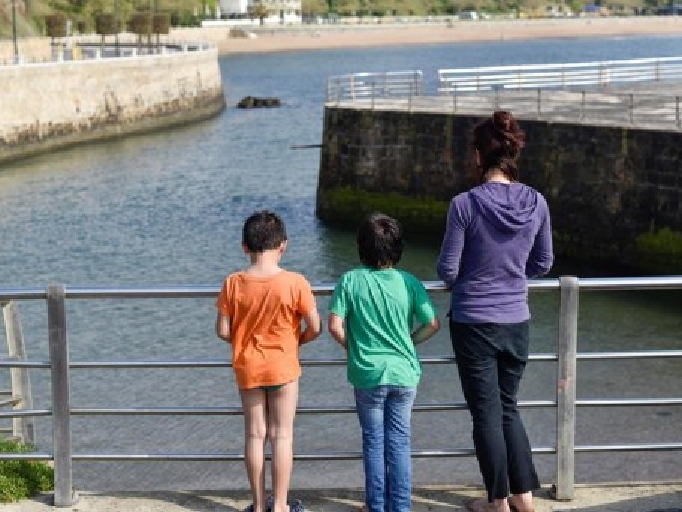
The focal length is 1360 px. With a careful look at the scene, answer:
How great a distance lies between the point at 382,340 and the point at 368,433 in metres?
0.42

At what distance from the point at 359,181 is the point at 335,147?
3.19ft

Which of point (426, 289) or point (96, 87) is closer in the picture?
point (426, 289)

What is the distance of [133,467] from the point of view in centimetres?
1168

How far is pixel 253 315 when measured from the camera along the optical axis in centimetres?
598

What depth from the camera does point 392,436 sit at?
6.07 metres

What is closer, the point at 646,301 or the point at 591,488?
the point at 591,488

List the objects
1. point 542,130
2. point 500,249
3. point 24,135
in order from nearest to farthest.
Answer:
point 500,249 < point 542,130 < point 24,135

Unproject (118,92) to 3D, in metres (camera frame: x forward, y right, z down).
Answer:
(54.40, -8.83, -6.51)

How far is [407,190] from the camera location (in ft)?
90.7

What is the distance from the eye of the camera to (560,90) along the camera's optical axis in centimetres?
3394

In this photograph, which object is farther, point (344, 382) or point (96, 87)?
point (96, 87)

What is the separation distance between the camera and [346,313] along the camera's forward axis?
599 cm

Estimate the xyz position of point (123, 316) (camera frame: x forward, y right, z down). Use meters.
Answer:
(19.70, -3.13, 0.87)

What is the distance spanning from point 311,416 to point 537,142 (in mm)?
12626

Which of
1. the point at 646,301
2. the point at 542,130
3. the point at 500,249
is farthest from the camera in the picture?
the point at 542,130

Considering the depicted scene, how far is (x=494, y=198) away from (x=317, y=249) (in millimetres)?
19967

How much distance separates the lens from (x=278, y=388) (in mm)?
6063

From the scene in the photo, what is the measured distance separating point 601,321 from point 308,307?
45.7 ft

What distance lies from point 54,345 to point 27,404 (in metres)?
1.02

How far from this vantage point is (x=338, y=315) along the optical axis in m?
5.95

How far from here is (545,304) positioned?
1935cm

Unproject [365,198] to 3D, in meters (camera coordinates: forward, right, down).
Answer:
(28.37, 0.52, -1.20)
